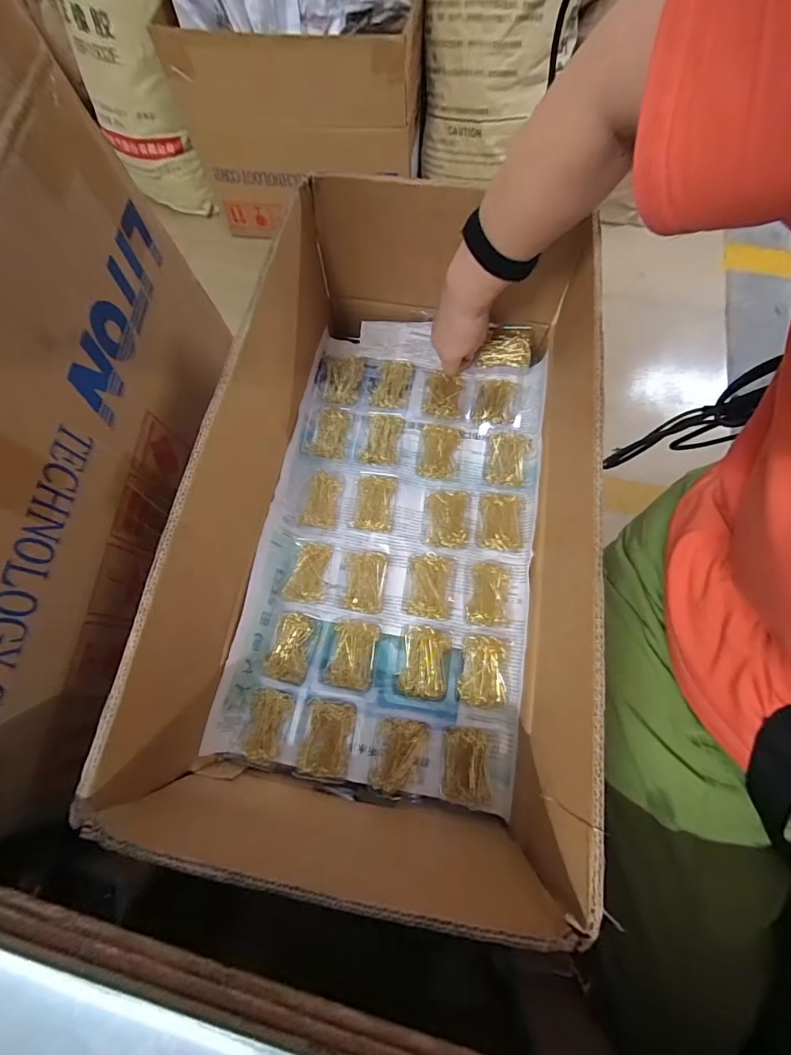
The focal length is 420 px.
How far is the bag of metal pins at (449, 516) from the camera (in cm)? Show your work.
Opposite edges: (446, 490), (446, 548)
Physical size ≈ 7.1 cm
Size in the image = 548 - 490 = 58 px
Depth = focal length · physical size / size in the image = 420 · 7.1 / 58 = 51.4 cm
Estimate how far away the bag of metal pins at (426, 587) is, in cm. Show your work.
Opposite edges: (429, 554), (429, 619)
Physical size ≈ 7.5 cm
Size in the image = 619 - 554 = 65 px
Depth = focal length · physical size / size in the image = 420 · 7.5 / 65 = 48.5 cm
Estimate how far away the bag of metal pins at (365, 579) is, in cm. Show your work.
Opposite edges: (369, 551), (362, 612)
Physical size ≈ 7.3 cm
Size in the image = √((369 - 362)² + (612 - 551)²) = 61 px
Depth = focal length · physical size / size in the image = 420 · 7.3 / 61 = 50.3 cm
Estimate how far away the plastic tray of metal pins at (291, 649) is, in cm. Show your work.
Opposite edges: (301, 614), (281, 681)
Physical size ≈ 7.9 cm
Size in the image = √((301 - 281)² + (681 - 614)²) = 70 px
Depth = focal length · physical size / size in the image = 420 · 7.9 / 70 = 47.4 cm
